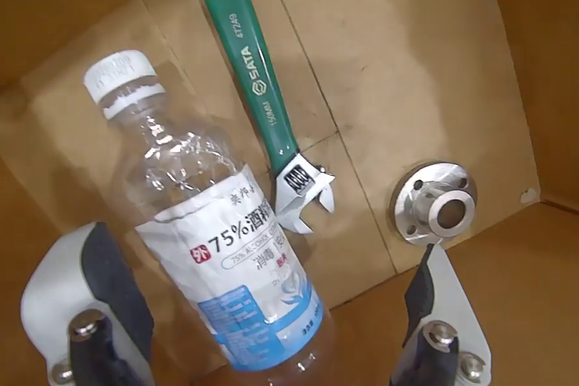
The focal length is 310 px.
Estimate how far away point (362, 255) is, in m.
0.21
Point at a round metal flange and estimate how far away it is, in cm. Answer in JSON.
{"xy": [435, 199], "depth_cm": 17.7}
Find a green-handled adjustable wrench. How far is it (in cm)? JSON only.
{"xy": [301, 183], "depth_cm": 18.1}
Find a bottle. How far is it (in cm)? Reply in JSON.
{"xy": [193, 201], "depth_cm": 12.2}
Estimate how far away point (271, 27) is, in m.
0.16
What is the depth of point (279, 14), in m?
0.16
